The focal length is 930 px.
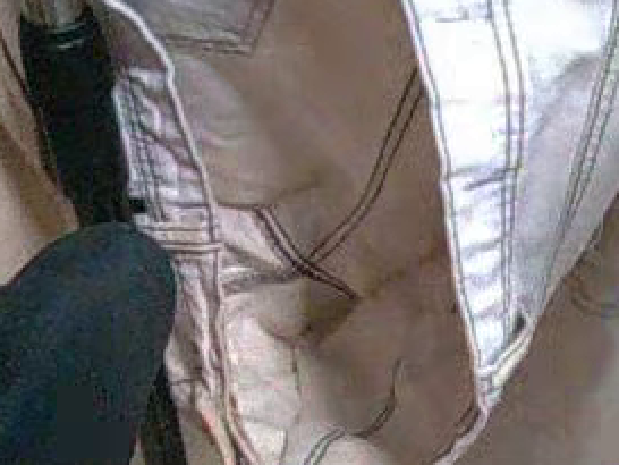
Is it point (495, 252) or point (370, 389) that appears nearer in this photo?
point (495, 252)

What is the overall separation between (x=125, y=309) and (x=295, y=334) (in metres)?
0.408

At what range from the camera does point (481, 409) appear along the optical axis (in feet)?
1.108

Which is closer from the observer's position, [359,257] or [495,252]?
[495,252]

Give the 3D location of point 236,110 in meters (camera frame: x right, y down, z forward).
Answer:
(-0.035, -0.058, 0.444)

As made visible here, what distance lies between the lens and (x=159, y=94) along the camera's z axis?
0.361 m

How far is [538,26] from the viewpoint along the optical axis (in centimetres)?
31.2

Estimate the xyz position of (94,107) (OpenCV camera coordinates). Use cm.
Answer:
(-8.2, -4.7, 35.5)

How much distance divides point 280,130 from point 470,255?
0.522 ft

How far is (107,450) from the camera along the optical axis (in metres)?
0.085

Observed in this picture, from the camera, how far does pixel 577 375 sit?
1.575 feet

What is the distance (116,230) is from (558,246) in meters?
0.274

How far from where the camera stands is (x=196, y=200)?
0.387 meters

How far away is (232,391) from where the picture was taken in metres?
0.428

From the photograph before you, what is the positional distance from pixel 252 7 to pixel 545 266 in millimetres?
174

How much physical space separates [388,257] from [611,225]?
117mm

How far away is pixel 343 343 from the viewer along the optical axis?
491 millimetres

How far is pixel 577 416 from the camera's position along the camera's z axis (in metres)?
0.496

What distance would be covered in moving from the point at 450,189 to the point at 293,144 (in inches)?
6.12

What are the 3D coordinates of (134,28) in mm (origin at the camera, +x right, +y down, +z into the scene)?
(-64, -74, 340)
